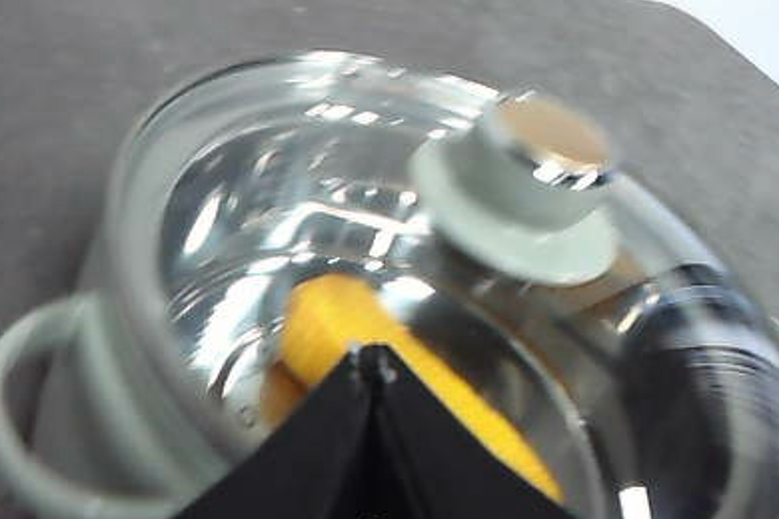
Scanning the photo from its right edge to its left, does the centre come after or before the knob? after
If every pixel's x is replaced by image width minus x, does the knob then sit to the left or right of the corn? left
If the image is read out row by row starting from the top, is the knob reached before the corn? yes
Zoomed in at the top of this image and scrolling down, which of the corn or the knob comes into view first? the knob
